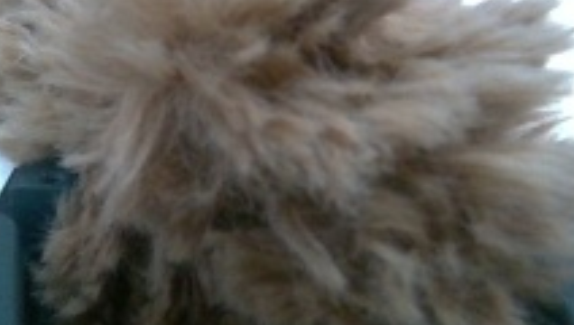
Input: What is the Euclidean distance between the bear at (261, 88) and the spot at (426, 228) in millimetres? No need to be exact. Leave out the unit.
Output: 23
Input: The spot at (423, 253) from the spot at (131, 20), distance in millimetres? No need to be exact. Leave out the unit.
Output: 43
Input: The spot at (526, 136) is how far from the camera in millimetres? No need to be exact. Leave out the unit.
Output: 72
Input: Calculate the distance from the spot at (526, 136) to the spot at (550, 253). Use millimetres. No need to be exact. Leave out the unit.
Output: 13
Input: What's the distance from my viewpoint to the spot at (426, 228) in millimetres? No need to be exact. Leave out the unit.
Output: 66
Input: Find the depth of the spot at (131, 20). Use millimetres. No need to be exact. Leave out the unit.
Output: 70
Input: If I'm looking through this camera, how far away is the bear at (261, 88) in millimetres? No need to be exact. Leave out the unit.
Output: 67
